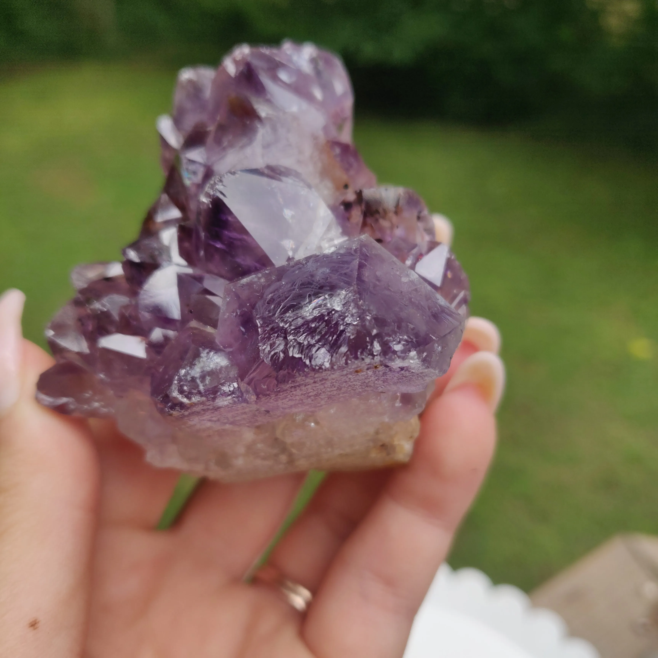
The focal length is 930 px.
Prompt: Camera-to-gold ring range, in m? Number only.
Response: 0.215

Prompt: What's the depth to point (458,402), in m? Number only.
Response: 0.198

Prompt: In this picture, how far from the camera is point (214,346), in m? Number only.
Response: 0.170

Prompt: Measure how far point (458,402) and the gold ring at pixel (284,587) are from each other. (Unit: m) Number only.
Response: 0.060

Prompt: how far is point (214,346) from point (80,405) in real life
(Unit: m) Number only.
Response: 0.034

Prompt: Tell me the distance between the camera and point (171,282). (Unit: m) Number only.
Response: 0.177

Prompt: So how far away from us is point (80,405) in this picture, in m? Number only.
Response: 0.185

